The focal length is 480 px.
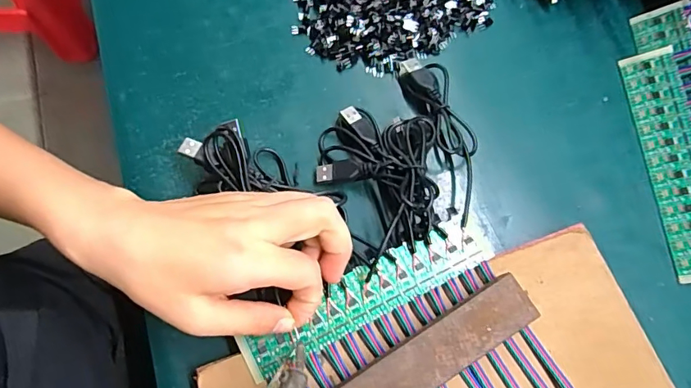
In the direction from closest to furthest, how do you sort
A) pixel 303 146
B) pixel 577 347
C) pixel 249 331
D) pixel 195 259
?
1. pixel 195 259
2. pixel 249 331
3. pixel 577 347
4. pixel 303 146

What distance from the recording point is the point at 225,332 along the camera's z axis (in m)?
0.25

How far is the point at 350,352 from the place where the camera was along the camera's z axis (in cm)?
28.2

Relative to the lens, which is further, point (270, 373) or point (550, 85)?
point (550, 85)

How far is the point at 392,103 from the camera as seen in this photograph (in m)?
0.36

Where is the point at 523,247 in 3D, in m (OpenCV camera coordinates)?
(0.113, 0.035, 0.313)

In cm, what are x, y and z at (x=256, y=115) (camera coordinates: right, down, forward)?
(-6.4, -5.6, 34.5)

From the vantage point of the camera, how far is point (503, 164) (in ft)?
1.16

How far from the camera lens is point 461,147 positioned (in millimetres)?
327

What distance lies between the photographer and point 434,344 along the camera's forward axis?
0.885 ft

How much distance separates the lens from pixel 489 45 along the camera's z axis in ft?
1.24

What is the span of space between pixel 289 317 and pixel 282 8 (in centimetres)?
23.8

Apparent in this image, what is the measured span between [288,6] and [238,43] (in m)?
0.05

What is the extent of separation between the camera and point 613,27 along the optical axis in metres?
0.39

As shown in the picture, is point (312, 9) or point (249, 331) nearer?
point (249, 331)

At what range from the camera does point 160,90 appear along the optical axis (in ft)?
1.14

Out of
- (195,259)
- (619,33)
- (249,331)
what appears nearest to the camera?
(195,259)

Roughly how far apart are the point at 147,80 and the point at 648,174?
36.4 cm

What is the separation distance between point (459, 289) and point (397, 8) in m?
0.21

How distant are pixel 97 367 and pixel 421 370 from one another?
254 mm

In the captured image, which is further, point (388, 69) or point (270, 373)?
point (388, 69)

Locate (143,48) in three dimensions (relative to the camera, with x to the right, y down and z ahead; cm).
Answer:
(-14.9, -10.7, 35.1)

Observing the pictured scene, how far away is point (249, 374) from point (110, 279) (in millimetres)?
97
